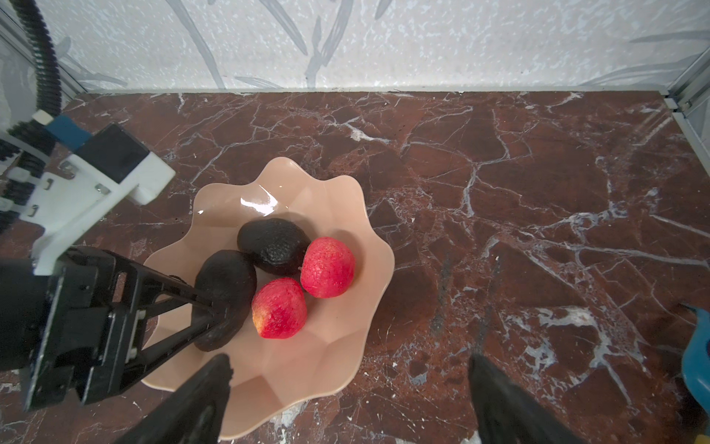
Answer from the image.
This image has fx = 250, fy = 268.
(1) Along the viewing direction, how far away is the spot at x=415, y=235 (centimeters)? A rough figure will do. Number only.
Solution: 31
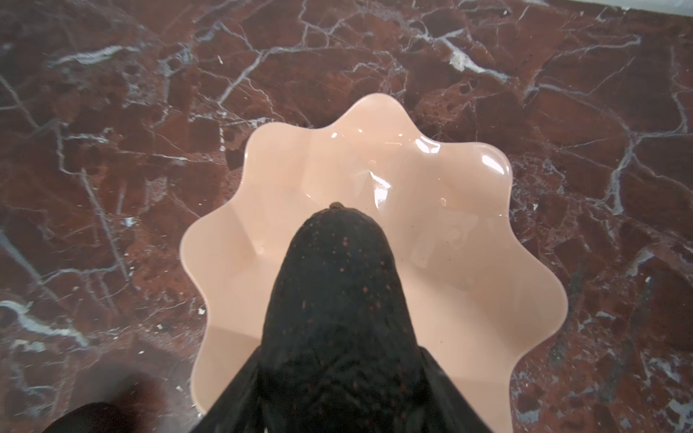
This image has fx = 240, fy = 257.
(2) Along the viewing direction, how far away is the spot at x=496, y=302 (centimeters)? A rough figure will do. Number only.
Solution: 18
